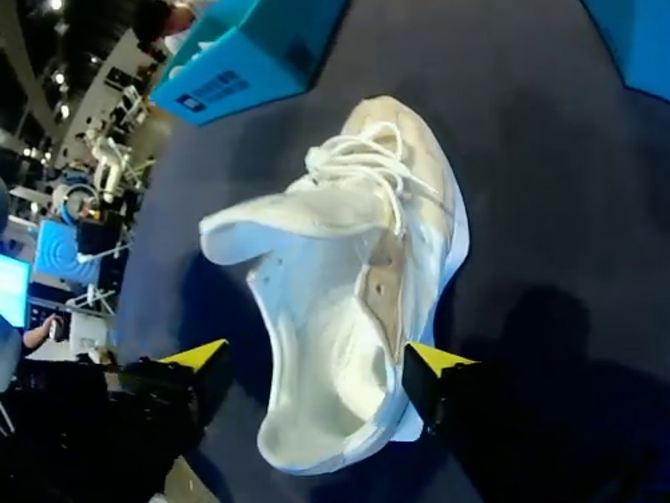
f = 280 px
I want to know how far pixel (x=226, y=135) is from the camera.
About 17.9 inches from the camera.
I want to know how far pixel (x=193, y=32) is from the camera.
About 18.2 inches from the camera.
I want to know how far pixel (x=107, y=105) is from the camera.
About 165.0 inches from the camera.
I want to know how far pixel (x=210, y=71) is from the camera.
About 13.1 inches from the camera.
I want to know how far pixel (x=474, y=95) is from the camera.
About 8.7 inches from the camera.
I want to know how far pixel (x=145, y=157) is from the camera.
About 136.9 inches from the camera.
